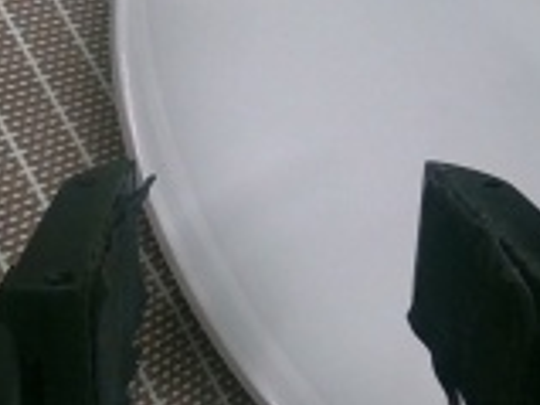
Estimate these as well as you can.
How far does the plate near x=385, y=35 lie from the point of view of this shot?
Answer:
0.207 m, roughly.
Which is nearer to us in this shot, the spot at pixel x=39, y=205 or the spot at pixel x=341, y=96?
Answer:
The spot at pixel x=39, y=205, by the look of it.
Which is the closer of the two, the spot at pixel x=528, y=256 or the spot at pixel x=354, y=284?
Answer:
The spot at pixel x=528, y=256 is closer.
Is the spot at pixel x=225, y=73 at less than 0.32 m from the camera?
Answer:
Yes.
